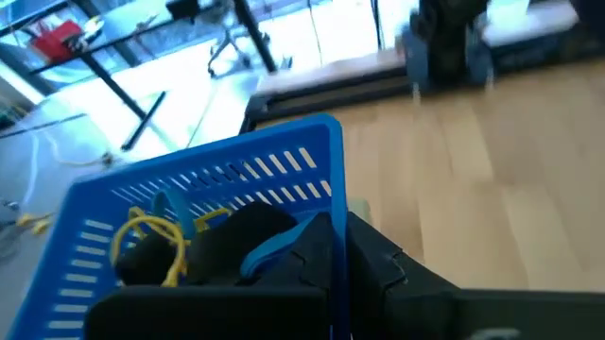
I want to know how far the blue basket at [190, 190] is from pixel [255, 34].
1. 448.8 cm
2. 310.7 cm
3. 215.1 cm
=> 3.
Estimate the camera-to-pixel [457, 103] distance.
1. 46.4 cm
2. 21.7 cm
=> 1.
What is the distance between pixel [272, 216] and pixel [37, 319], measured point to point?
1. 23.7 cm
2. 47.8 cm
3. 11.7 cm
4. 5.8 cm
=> 3.
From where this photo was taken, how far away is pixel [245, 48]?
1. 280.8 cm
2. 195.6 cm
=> 1.
